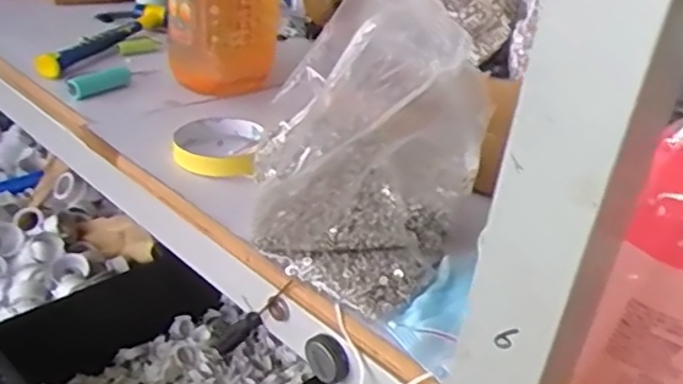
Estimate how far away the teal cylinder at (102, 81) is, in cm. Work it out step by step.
Edges: (68, 91), (130, 71)
Actual span ~ 6.5 cm
Span in the image = sqrt((130 - 68)**2 + (91 - 71)**2) = 65 px
Focal length ~ 710 px
Depth = focal length * actual span / span in the image = 710 * 6.5 / 65 = 71.0 cm
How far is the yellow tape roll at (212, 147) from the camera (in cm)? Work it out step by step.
Edges: (172, 137), (261, 137)
Actual span ~ 7.5 cm
Span in the image = 261 - 172 = 89 px
Depth = focal length * actual span / span in the image = 710 * 7.5 / 89 = 59.8 cm
